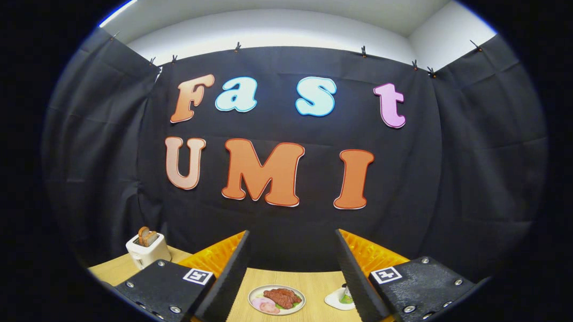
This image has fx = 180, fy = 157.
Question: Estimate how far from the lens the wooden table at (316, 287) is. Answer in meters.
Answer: 0.521 meters.

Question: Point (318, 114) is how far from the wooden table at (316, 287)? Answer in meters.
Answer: 0.855 meters.

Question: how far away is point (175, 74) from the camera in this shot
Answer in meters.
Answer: 0.845 meters.

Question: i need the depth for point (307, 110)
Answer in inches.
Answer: 29.5 inches.

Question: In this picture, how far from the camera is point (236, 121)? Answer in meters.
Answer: 0.788 meters.

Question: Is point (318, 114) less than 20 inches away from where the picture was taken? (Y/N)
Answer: N.

